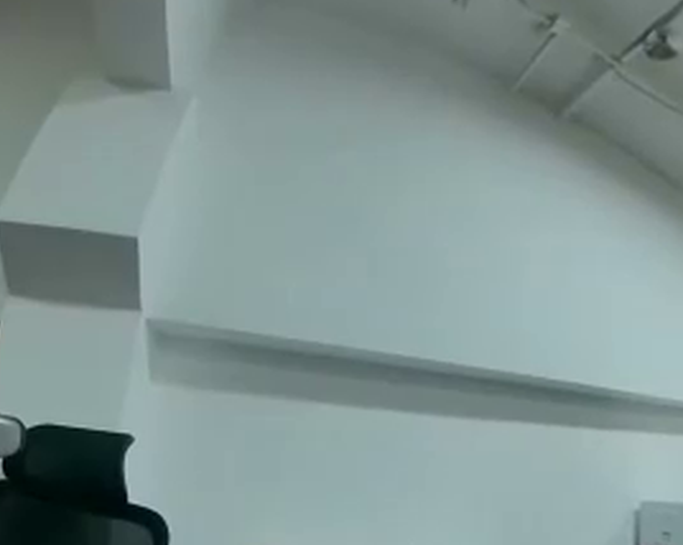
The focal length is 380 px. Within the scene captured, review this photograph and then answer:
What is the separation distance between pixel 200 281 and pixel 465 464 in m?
1.044

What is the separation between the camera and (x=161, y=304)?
104.7 cm

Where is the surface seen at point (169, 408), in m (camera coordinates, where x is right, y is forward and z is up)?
(-0.520, 1.069, -0.378)

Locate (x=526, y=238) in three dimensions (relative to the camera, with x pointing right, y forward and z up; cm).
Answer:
(73.9, 147.6, 16.5)

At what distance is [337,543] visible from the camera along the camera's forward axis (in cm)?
98.1

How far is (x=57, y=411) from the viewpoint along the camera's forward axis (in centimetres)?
83.1

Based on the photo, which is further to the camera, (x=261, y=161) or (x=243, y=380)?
(x=261, y=161)

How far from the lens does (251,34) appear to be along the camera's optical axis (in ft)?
5.283

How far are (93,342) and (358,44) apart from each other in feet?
5.274

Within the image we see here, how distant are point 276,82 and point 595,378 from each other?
1697mm

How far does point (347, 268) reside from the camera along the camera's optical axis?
121.7 centimetres

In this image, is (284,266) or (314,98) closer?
(284,266)

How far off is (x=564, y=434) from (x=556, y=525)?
1.252 ft

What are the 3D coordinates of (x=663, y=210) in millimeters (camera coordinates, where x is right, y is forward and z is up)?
(1965, 1955, 503)

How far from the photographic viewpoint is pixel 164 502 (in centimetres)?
94.6

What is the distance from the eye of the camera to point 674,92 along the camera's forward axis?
5.787ft

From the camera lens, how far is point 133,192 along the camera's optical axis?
0.965 meters

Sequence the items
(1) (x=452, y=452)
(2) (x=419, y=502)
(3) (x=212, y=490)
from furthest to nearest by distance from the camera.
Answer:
(1) (x=452, y=452), (2) (x=419, y=502), (3) (x=212, y=490)

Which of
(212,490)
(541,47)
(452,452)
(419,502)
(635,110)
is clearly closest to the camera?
(212,490)

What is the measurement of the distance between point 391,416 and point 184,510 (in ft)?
2.302

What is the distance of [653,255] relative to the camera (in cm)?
172.1

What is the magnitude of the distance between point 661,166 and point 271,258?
8.445 ft

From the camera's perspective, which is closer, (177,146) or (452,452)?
(177,146)
